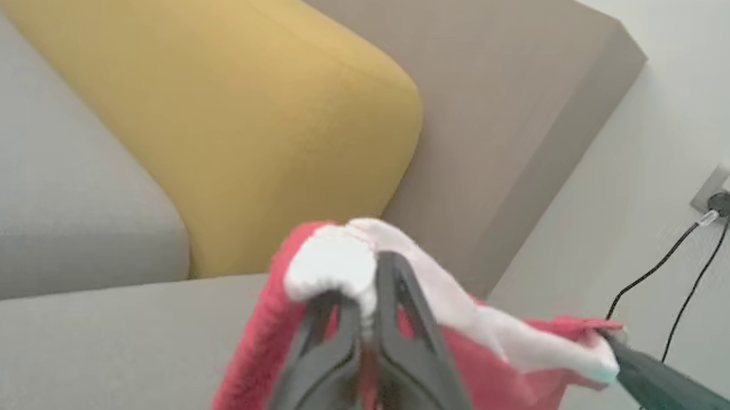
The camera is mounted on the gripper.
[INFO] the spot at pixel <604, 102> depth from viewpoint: 102.5 cm
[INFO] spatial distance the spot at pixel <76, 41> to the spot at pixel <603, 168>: 111.1 cm
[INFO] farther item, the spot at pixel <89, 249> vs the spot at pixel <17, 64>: The spot at pixel <17, 64>
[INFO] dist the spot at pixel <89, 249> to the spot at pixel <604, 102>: 88.3 cm
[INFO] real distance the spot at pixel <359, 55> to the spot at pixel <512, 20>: 28.5 cm
